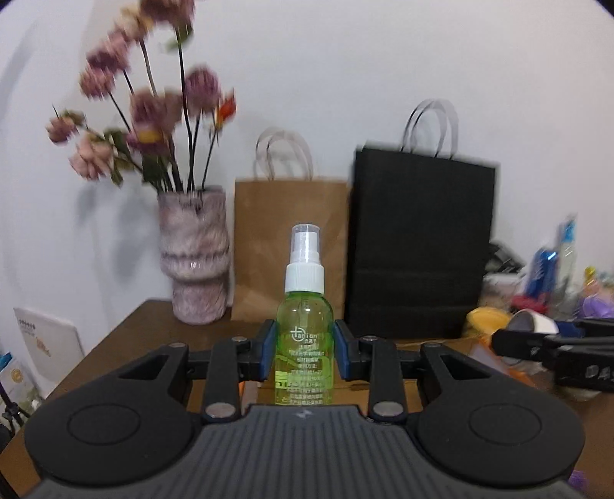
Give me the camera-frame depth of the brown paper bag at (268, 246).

50.9 cm

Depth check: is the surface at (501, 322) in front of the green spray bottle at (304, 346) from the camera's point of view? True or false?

false

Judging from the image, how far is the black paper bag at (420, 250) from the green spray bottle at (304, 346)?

37.4 cm

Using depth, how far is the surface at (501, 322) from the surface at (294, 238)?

43.3 cm

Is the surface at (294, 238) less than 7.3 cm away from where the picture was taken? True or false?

false

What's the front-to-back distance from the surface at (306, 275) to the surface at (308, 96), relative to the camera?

33.0 cm

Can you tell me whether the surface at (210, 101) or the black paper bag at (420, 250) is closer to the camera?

the surface at (210, 101)

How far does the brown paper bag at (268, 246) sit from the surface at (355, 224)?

15.7 cm

